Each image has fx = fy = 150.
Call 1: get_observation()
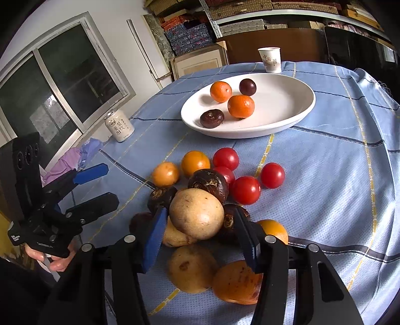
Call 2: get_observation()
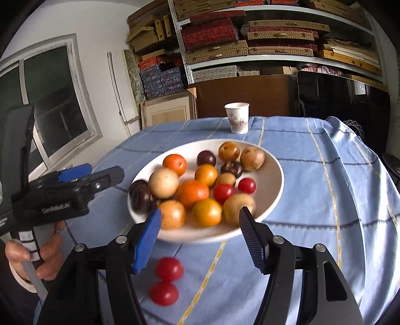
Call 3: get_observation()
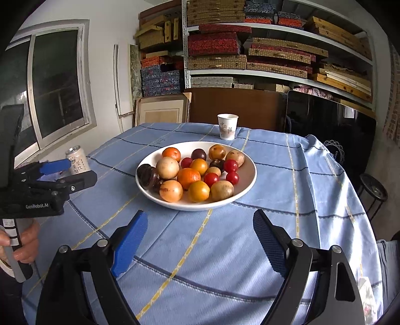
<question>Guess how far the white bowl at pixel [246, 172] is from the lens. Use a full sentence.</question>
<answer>From where the picture was taken, the white bowl at pixel [246, 172] is about 32.3 cm away.</answer>
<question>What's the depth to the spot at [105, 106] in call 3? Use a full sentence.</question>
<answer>The spot at [105, 106] in call 3 sits 120.8 cm from the camera.</answer>
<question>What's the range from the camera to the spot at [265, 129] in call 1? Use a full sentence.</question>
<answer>The distance from the camera to the spot at [265, 129] in call 1 is 16.8 cm.</answer>
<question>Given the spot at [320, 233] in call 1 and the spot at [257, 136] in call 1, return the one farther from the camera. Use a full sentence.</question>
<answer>Between the spot at [320, 233] in call 1 and the spot at [257, 136] in call 1, the object deeper in the scene is the spot at [257, 136] in call 1.</answer>
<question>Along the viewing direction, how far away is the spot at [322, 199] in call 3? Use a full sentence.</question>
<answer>Seen from the camera, the spot at [322, 199] in call 3 lies at a depth of 25.4 cm.</answer>
